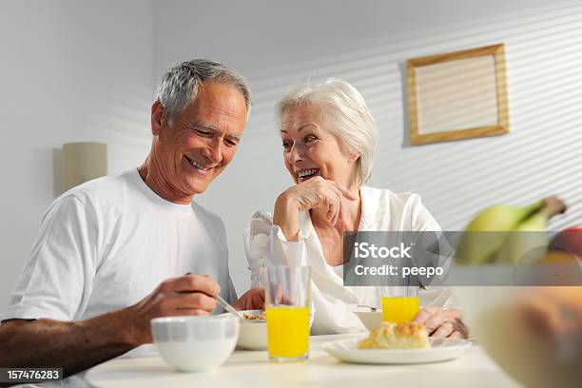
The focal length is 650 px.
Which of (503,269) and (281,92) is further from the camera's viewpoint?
(281,92)

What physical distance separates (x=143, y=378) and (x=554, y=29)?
2767 mm

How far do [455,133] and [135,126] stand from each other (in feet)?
6.56

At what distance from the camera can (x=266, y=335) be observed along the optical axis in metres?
1.17

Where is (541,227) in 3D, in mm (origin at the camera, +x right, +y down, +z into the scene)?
(229, 31, 597)

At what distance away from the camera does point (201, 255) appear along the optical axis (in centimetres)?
184

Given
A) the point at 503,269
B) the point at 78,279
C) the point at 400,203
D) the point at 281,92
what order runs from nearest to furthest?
the point at 503,269, the point at 78,279, the point at 400,203, the point at 281,92

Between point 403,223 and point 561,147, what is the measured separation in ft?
4.32

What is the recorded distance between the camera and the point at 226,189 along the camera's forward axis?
154 inches

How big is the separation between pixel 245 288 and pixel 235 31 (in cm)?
156

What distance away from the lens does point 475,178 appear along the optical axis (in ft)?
10.4

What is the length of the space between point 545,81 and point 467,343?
2.37m

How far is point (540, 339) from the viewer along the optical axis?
0.56 m

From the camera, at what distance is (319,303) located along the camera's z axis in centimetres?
174

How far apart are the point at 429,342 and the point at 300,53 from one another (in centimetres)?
286

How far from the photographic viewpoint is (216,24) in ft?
13.4

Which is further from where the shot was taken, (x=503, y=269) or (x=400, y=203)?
(x=400, y=203)

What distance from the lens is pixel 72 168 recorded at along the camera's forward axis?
3.47 m

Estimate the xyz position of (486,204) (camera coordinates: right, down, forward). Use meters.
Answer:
(0.94, 0.05, 3.13)

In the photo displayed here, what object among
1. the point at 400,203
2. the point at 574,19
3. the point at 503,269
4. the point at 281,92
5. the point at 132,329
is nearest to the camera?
the point at 503,269

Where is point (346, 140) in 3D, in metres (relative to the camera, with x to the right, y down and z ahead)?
(0.19, -0.19, 2.27)

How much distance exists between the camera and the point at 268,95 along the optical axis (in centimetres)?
388

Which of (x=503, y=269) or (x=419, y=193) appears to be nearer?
(x=503, y=269)
